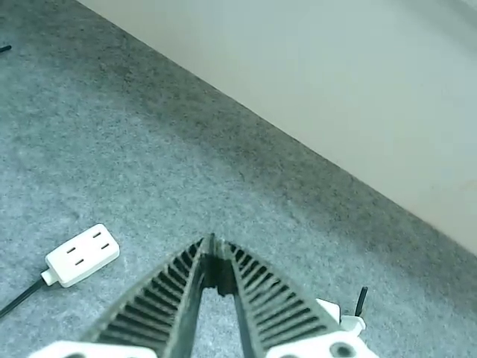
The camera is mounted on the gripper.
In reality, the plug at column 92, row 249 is 31 mm wide.
